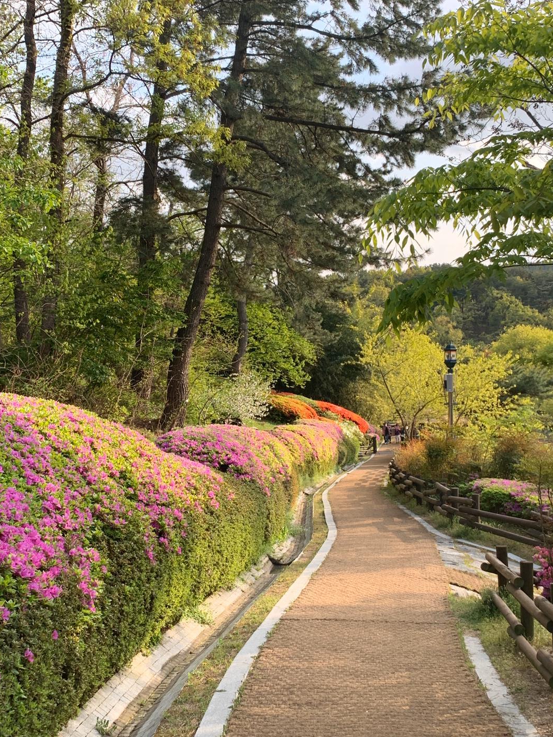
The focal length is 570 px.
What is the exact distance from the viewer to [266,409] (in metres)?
23.8

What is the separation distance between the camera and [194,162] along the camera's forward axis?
1643cm

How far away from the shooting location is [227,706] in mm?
3981

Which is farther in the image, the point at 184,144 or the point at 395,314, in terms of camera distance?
the point at 184,144

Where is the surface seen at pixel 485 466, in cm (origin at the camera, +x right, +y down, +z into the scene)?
(570, 269, 1571)

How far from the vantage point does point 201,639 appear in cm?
592

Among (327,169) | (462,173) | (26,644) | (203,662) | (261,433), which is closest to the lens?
(26,644)

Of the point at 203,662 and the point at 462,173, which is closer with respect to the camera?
the point at 462,173

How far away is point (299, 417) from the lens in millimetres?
26604

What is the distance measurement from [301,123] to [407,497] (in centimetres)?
1047

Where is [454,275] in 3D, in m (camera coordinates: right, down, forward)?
(0.98, -0.51, 3.21)

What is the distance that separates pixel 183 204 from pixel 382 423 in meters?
34.5

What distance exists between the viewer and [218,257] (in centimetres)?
1716

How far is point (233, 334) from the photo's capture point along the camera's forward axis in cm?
2913

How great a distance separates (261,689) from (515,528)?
9.12 metres

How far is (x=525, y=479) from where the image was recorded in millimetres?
14672

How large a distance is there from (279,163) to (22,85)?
6.00 m

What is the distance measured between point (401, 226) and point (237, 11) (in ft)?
48.7

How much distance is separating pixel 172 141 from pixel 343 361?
986 inches

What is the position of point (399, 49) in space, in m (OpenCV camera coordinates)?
(2.82, -7.32, 13.46)

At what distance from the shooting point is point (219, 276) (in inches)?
714

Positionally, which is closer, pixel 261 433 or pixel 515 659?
pixel 515 659

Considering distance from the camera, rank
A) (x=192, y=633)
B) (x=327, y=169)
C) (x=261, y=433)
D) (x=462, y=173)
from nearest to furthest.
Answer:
(x=462, y=173)
(x=192, y=633)
(x=261, y=433)
(x=327, y=169)
